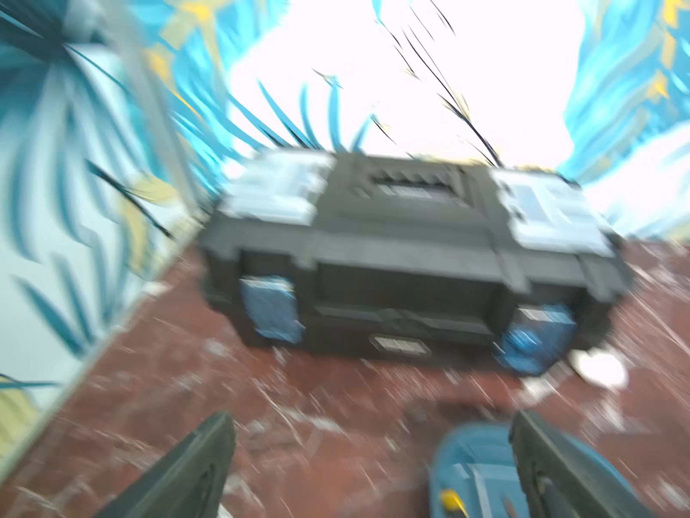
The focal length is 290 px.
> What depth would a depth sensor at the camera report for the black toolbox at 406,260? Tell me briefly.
Depth: 24.6 centimetres.
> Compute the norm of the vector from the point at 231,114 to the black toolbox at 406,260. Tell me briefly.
43.5 centimetres or so.
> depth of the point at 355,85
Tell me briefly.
Looks like 46.1 centimetres.
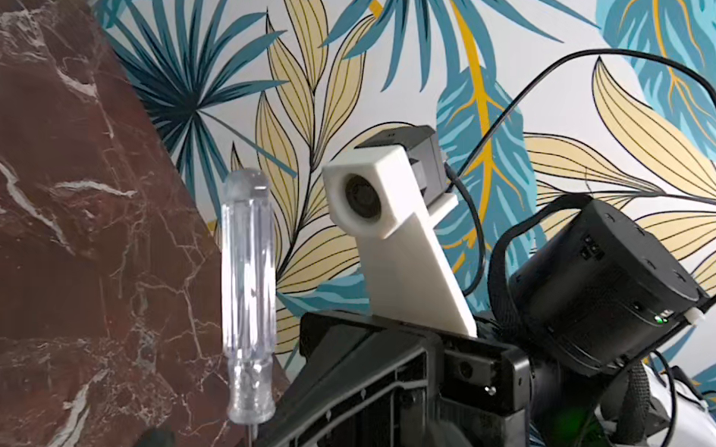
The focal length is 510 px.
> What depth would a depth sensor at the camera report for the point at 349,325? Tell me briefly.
Depth: 23.1 centimetres.
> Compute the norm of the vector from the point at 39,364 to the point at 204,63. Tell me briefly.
51.4 centimetres or so.
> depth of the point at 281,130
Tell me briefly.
Looks like 77.0 centimetres.
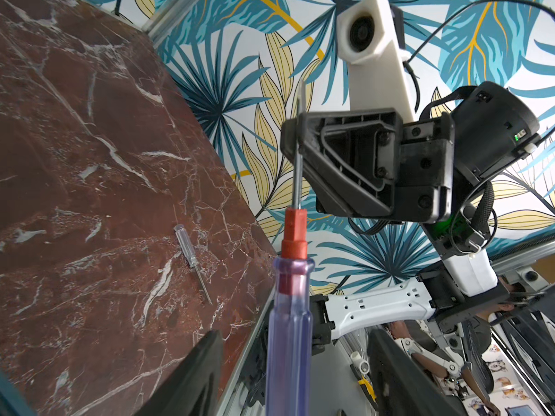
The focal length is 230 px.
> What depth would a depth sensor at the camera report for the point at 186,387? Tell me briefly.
Depth: 6.8 centimetres.
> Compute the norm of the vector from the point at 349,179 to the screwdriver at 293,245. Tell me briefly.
5.3 centimetres or so.
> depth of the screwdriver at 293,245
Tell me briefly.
Looks like 9.8 centimetres.
